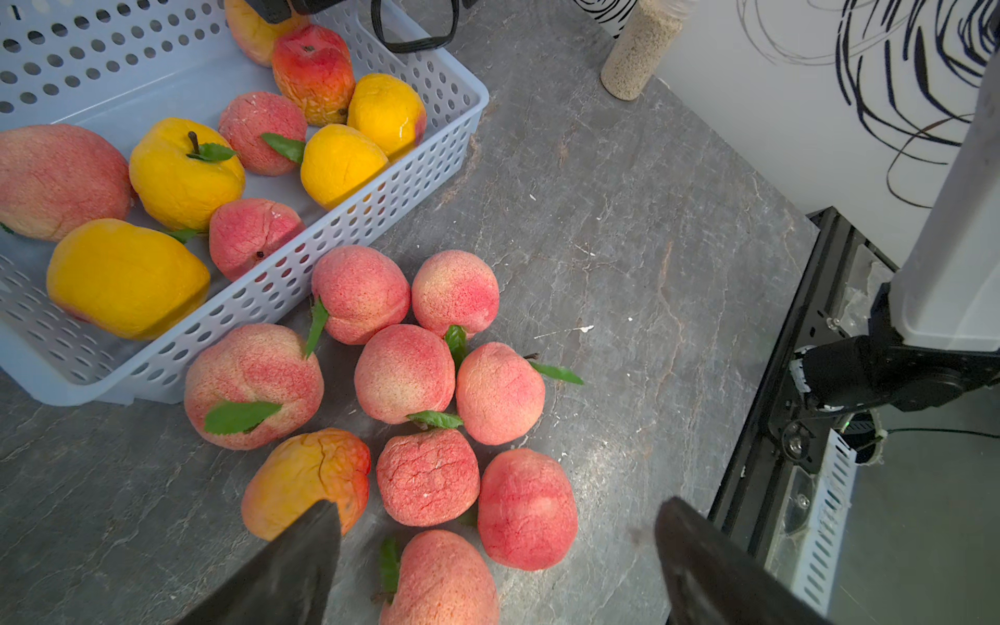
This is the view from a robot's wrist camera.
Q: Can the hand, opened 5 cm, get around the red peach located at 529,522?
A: nope
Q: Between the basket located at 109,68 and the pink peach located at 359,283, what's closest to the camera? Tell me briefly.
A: Should be the pink peach.
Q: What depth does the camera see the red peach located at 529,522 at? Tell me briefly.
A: About 22.1 cm.
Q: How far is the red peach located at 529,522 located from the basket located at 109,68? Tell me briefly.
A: That's roughly 46.3 cm.
